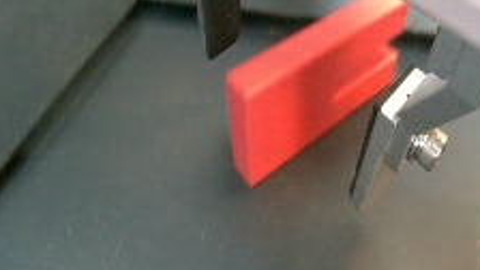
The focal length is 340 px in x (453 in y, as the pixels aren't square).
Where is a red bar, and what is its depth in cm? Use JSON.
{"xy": [281, 99], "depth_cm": 14.1}
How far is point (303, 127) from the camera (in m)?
0.160
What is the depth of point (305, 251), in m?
0.139
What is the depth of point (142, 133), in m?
0.178
